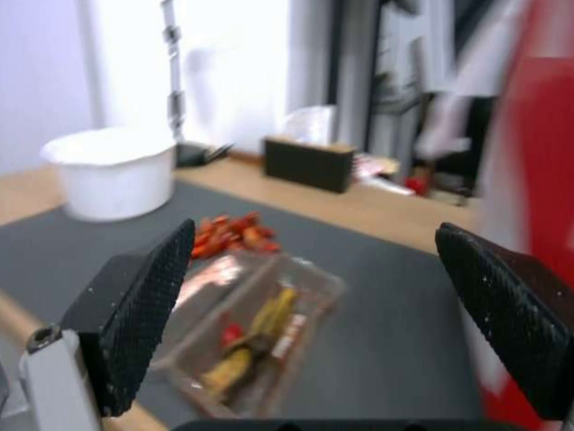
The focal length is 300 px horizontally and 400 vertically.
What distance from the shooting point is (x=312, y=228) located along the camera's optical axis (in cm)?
56.3

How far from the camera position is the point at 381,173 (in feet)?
4.06

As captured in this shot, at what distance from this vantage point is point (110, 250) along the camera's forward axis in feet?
1.53

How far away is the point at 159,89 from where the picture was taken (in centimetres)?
106.1

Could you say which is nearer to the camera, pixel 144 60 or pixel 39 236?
pixel 39 236

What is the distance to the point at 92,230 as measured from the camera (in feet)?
1.68

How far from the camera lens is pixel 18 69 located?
1009mm

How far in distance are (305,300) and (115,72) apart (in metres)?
1.16

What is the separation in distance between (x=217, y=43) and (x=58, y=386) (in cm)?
95.7

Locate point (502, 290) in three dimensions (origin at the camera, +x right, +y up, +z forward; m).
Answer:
(0.062, -0.016, 0.085)

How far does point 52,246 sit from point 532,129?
1.986 feet

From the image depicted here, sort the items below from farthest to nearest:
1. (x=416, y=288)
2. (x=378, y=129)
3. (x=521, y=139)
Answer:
(x=378, y=129), (x=416, y=288), (x=521, y=139)

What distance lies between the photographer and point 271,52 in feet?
2.71

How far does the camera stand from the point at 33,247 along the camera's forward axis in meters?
0.46

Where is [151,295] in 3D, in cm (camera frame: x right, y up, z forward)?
(-4.0, -1.8, 8.7)

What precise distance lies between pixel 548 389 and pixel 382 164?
1258 mm

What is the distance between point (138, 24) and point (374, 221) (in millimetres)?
963

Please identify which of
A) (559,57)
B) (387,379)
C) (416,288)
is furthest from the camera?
(416,288)

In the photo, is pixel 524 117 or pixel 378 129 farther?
pixel 378 129

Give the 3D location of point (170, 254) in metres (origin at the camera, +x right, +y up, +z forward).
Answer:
(-0.039, -0.010, 0.100)

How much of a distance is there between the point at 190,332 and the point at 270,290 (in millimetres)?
98

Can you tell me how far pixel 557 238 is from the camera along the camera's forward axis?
17.6 cm
